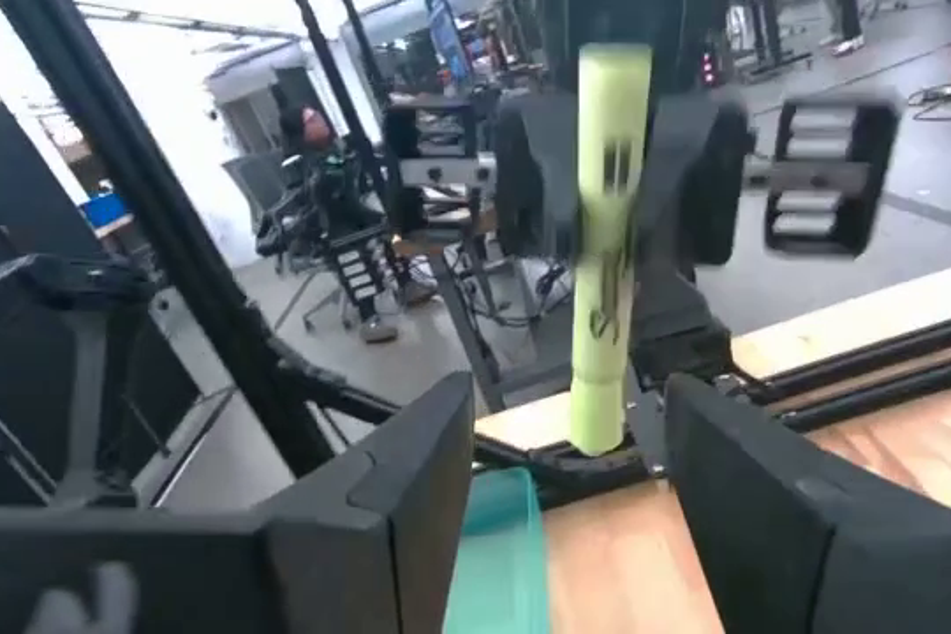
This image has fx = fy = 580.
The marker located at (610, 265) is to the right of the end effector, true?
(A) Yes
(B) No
A
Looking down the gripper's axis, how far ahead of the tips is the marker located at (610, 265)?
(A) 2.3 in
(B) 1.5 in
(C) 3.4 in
A
